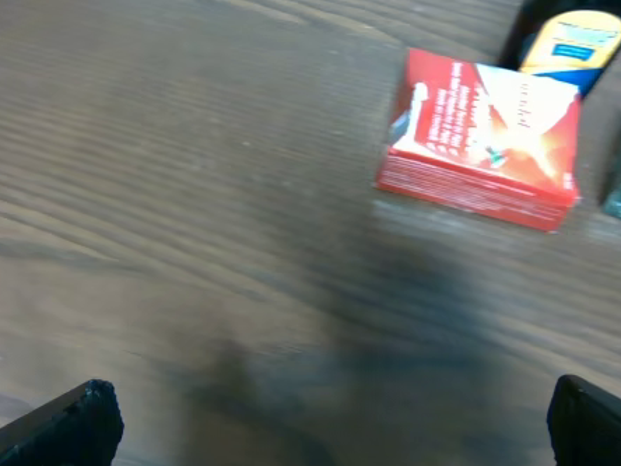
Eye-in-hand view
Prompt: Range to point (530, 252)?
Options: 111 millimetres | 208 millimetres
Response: 208 millimetres

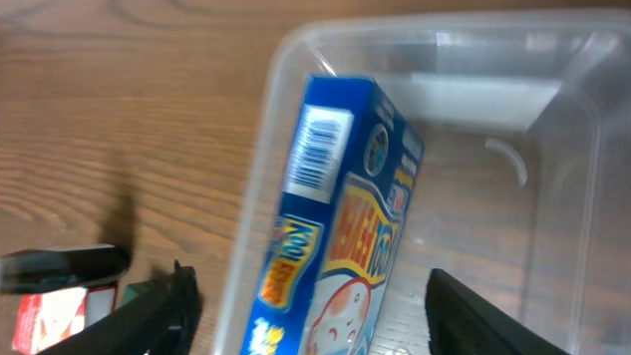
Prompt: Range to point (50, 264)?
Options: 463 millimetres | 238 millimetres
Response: 238 millimetres

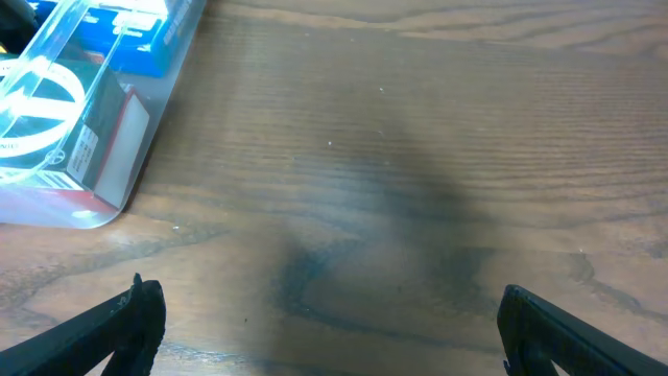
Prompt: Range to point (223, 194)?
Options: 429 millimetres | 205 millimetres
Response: 205 millimetres

